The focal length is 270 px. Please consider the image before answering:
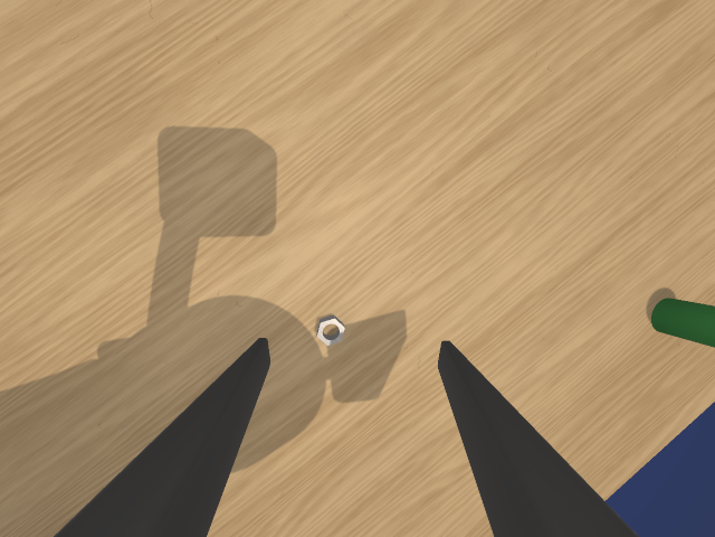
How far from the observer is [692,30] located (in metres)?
0.160

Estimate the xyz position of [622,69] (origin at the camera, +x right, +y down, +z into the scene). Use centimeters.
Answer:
(15.3, -11.4, 15.5)

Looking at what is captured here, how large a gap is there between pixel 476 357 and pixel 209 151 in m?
0.180

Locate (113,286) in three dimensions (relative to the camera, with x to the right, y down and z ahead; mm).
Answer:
(-112, 8, 123)

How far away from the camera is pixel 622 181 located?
164 mm

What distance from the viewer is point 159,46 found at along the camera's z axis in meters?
0.115

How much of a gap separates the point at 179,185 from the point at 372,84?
0.103 metres

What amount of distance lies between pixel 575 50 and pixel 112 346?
0.931 feet

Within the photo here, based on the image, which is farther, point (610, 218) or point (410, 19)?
point (610, 218)

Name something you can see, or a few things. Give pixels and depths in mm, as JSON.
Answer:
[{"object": "nut", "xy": [334, 336], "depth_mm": 142}]

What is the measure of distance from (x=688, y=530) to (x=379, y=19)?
226.8 centimetres

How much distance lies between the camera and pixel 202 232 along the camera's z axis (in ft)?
0.417

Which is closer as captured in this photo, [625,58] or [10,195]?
[10,195]

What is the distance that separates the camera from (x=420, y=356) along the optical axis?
0.510 ft

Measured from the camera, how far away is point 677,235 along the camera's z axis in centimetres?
17.7

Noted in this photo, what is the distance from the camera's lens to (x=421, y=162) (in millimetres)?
141

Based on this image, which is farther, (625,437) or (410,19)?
(625,437)

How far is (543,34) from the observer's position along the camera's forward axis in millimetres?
144
